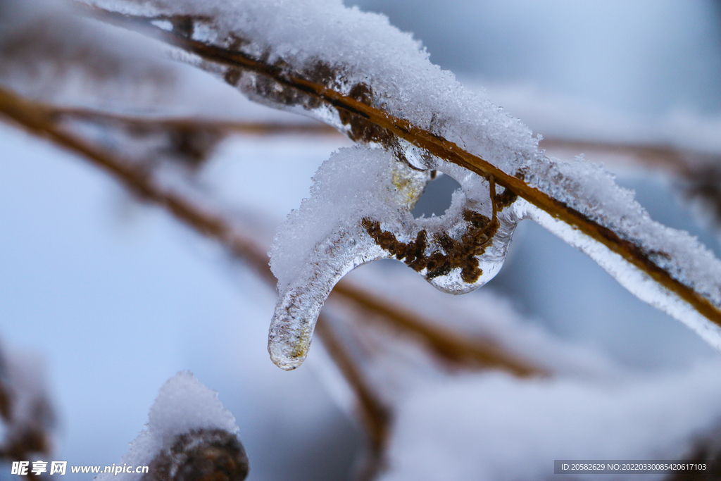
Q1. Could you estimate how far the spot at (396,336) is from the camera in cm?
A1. approx. 7.7 centimeters

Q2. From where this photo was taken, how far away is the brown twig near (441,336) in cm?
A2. approx. 7.7 centimeters

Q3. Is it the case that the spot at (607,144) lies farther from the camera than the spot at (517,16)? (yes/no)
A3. no

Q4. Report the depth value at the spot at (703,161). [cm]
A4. approx. 7.2 centimeters

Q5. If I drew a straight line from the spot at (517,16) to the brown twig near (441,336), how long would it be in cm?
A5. approx. 7.2 centimeters

